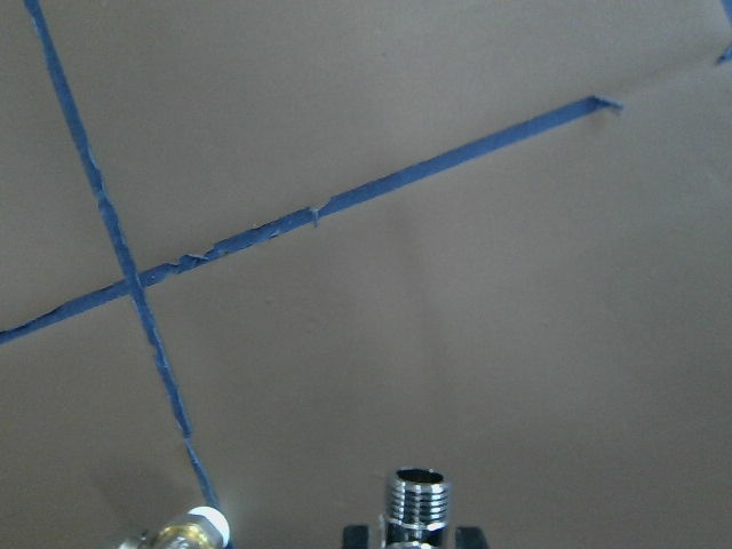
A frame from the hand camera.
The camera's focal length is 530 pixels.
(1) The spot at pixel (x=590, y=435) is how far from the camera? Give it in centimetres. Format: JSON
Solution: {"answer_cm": 31.0}
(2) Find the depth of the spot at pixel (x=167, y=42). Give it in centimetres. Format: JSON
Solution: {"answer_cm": 34.1}
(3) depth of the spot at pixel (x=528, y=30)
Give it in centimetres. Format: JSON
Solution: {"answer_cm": 31.5}
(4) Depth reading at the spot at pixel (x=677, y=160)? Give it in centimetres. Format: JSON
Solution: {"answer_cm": 30.5}
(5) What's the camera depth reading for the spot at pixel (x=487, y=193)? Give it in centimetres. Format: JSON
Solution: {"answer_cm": 31.7}
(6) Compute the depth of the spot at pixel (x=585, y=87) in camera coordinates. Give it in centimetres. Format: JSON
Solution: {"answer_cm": 31.1}
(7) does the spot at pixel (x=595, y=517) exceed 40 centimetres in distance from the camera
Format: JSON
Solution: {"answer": false}
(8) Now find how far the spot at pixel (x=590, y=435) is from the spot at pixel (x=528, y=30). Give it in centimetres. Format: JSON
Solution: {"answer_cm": 24.2}
